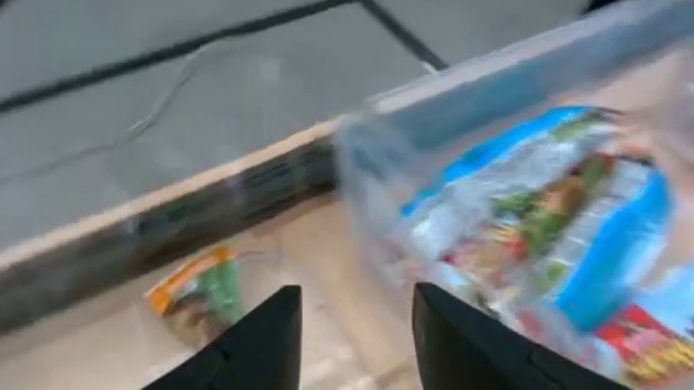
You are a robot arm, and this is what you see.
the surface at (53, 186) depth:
1.3 m
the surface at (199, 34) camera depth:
1.8 m
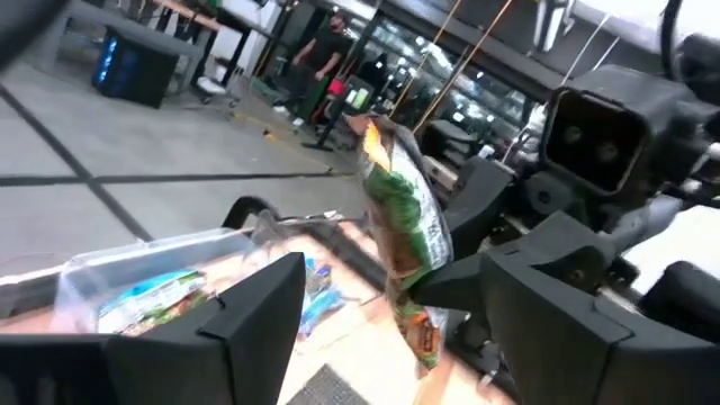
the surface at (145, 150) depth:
2.5 m
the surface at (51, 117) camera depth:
2.2 m
